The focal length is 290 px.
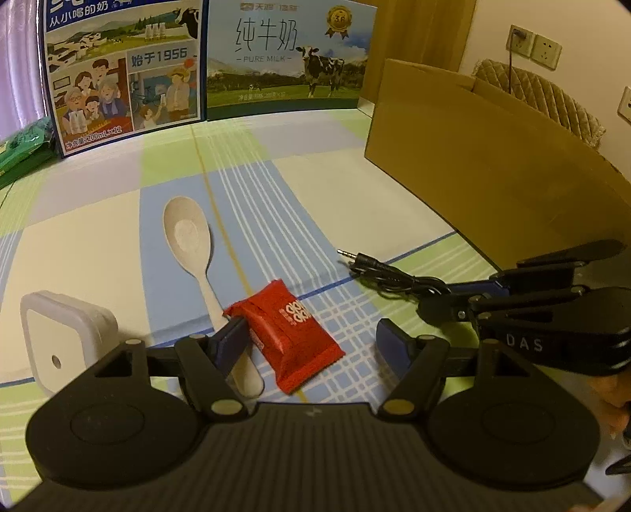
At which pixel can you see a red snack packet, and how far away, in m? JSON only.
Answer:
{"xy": [288, 335], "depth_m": 0.148}

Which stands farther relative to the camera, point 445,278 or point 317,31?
point 317,31

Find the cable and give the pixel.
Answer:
[387,272]

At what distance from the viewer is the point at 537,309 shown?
0.10 meters

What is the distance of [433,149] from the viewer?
259 mm

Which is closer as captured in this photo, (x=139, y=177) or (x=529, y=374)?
(x=529, y=374)

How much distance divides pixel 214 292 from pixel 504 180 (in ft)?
0.80

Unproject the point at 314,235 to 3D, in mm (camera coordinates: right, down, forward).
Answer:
(1, -13, 239)

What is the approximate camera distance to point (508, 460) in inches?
1.42

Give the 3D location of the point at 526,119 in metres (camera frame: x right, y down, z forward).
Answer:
(0.307, -0.191, 0.311)

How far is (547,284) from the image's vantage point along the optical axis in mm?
145

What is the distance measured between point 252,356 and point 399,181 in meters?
0.25

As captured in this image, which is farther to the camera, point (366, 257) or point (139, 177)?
point (139, 177)

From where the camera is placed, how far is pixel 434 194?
280 millimetres

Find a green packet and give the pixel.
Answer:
(24, 150)

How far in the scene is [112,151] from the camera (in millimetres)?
302

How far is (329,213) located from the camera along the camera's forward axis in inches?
10.30

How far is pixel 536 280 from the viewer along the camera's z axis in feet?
0.50

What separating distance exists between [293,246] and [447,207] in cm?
16.0

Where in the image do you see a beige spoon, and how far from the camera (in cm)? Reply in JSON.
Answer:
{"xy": [189, 236], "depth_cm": 20.6}

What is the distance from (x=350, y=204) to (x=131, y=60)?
0.33m
